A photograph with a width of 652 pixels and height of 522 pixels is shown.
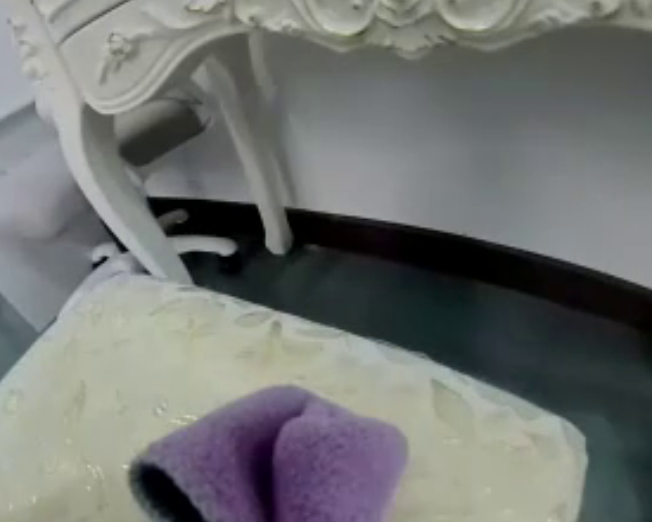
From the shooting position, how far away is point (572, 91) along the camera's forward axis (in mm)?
528

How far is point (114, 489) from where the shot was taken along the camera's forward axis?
11.7 cm

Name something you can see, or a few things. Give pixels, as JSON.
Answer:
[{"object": "cloth", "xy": [290, 482]}]

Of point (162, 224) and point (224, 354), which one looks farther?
point (162, 224)

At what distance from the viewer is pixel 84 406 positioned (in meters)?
0.156

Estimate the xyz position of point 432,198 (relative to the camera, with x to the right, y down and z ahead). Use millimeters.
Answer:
(222, -136, 770)

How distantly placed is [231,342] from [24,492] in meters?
0.137

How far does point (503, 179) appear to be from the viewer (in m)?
0.673

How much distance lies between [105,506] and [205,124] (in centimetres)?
84.6

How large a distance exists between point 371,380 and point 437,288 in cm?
70.5

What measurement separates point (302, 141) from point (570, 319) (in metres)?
0.697

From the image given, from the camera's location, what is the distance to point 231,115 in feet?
2.463

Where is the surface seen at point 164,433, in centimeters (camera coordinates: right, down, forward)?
(-7.4, 7.5, 13.8)

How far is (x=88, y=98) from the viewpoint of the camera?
37.4 cm

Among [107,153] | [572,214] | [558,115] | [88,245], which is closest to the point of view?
[107,153]

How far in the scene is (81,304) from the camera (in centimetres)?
23.2

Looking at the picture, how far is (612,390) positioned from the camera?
555mm

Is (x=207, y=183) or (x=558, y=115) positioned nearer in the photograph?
(x=558, y=115)
